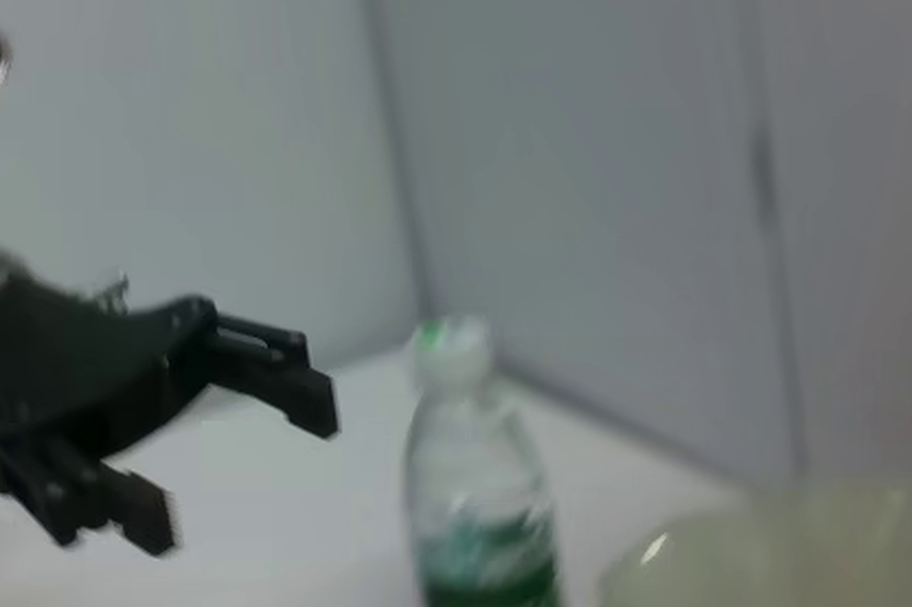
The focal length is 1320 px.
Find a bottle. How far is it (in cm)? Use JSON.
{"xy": [474, 472], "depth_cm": 51.9}
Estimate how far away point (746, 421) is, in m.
0.703
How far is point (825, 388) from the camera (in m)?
0.640
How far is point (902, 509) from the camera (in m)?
0.576
